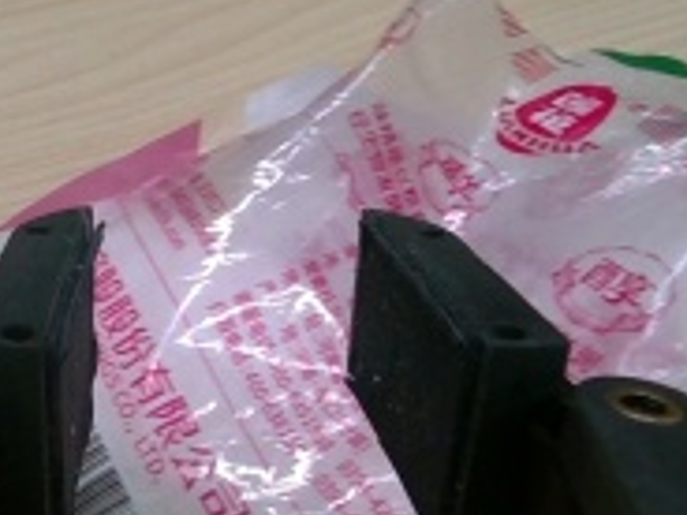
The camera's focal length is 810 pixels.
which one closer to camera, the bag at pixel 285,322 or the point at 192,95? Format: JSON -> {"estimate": "bag at pixel 285,322"}
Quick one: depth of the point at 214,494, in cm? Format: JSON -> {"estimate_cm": 13.7}
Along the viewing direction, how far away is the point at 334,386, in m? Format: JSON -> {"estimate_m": 0.153}
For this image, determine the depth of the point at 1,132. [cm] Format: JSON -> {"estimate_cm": 25.5}
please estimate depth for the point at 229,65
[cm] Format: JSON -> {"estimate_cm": 29.1}
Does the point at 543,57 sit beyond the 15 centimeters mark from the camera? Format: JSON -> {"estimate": true}
